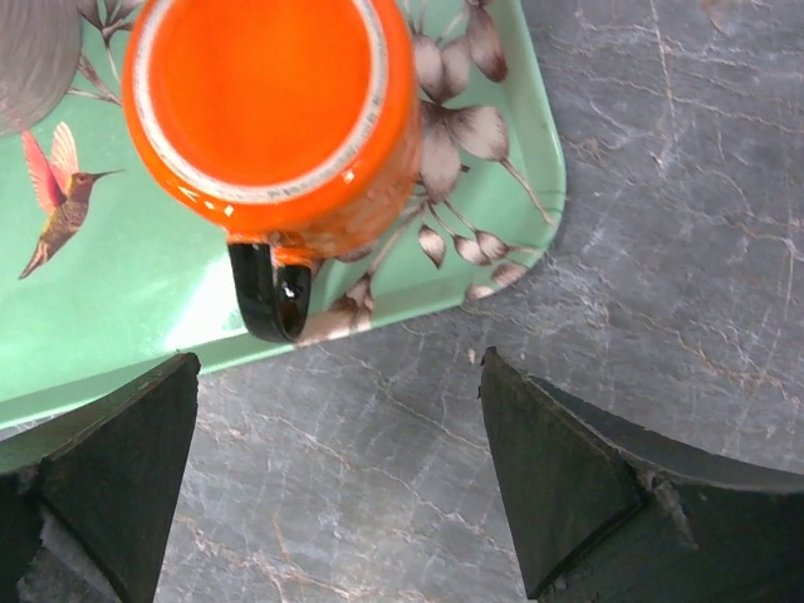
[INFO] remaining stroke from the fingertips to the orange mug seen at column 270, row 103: 52 mm.
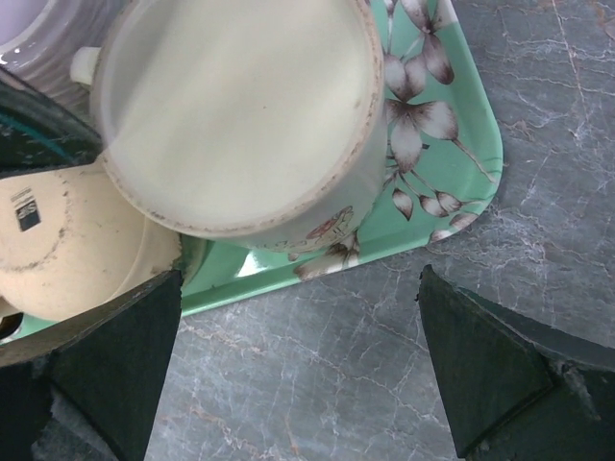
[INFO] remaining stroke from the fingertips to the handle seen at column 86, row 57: 90 mm.
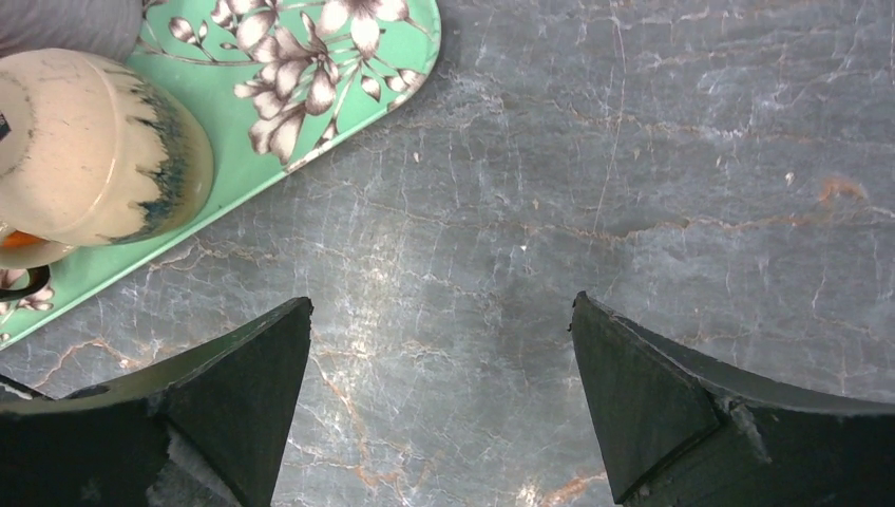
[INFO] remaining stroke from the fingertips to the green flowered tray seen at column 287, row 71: 179 mm.
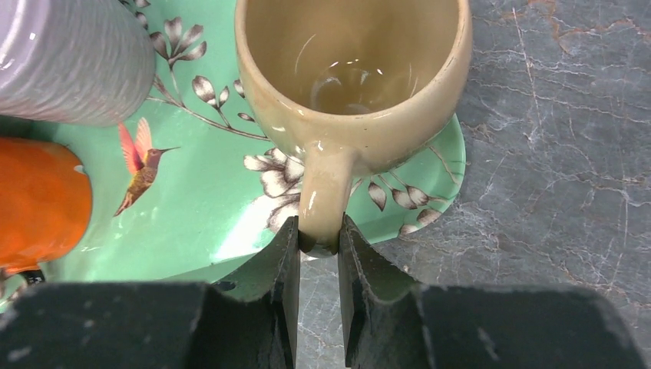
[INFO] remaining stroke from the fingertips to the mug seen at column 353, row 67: 77 mm.
